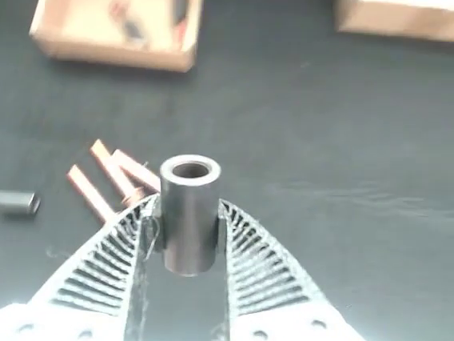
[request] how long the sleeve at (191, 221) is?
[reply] 4.1 centimeters
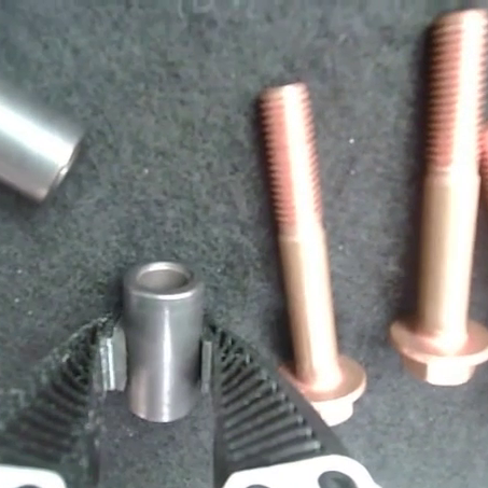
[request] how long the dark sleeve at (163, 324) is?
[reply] 4.0 centimeters
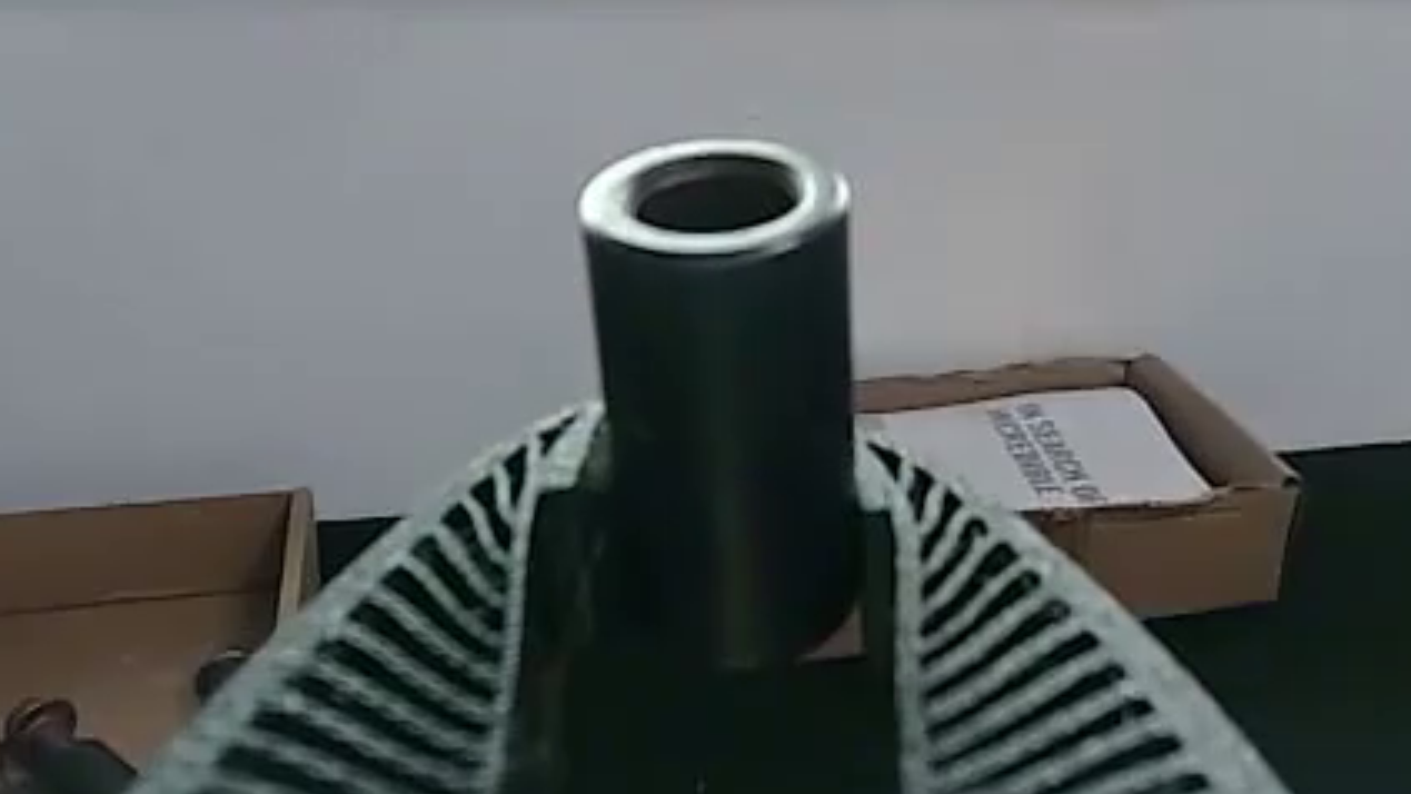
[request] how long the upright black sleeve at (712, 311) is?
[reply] 4.3 centimeters
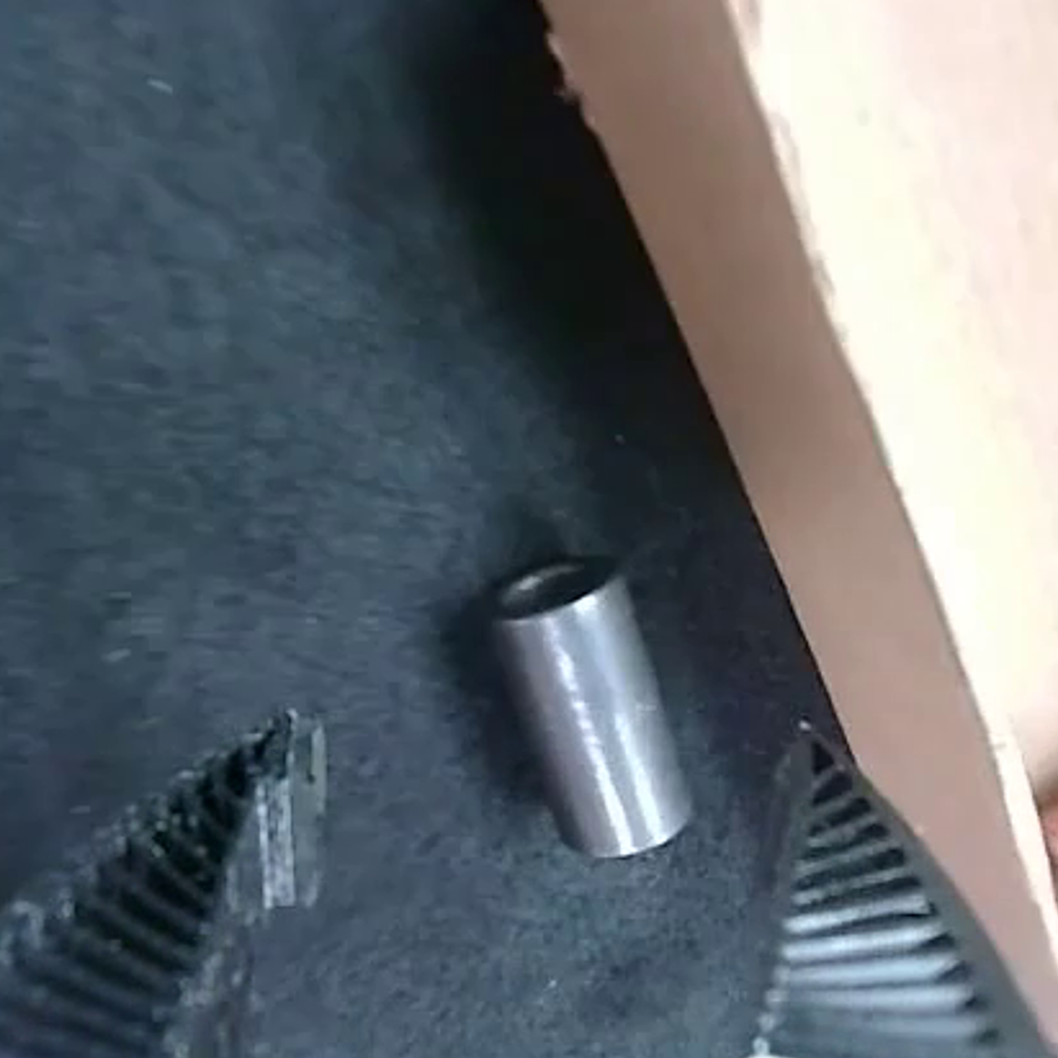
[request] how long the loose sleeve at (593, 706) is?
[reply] 4.3 centimeters
